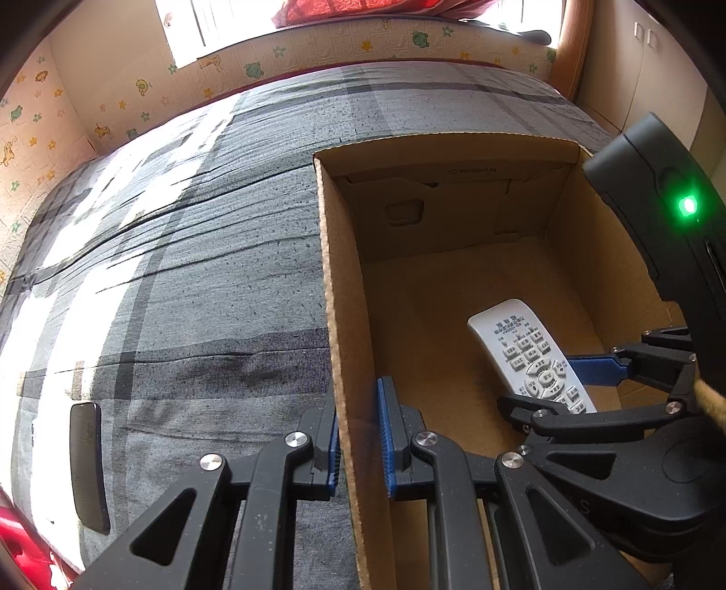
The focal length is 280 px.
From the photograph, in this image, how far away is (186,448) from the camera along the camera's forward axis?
0.577 ft

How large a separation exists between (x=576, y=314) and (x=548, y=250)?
7.4cm

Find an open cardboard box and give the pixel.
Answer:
[345,282]

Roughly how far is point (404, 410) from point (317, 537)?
12.6 centimetres

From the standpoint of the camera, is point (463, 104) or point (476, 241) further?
point (463, 104)

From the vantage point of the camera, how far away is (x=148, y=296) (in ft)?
0.860

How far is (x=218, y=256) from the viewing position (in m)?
0.277

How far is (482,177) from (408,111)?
0.348 meters

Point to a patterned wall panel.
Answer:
[318, 59]

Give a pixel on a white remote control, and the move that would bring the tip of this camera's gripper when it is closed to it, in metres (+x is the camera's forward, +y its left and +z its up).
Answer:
[527, 350], offset (0.018, -0.104, 0.013)

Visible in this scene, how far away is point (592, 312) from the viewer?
0.185 meters

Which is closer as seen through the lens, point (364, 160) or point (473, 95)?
point (364, 160)

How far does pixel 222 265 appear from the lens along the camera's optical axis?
26.8 cm

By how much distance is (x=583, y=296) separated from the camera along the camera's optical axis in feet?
0.642

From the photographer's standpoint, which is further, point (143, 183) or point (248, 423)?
point (143, 183)

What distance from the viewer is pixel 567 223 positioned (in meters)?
0.196

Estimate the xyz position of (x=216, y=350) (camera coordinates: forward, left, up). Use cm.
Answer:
(21.9, 12.3, -3.1)

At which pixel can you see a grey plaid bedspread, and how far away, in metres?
(182, 272), 0.272 metres

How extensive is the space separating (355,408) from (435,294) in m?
0.152

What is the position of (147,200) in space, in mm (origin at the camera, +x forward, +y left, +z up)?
(379, 394, 211)

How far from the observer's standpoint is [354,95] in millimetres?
462
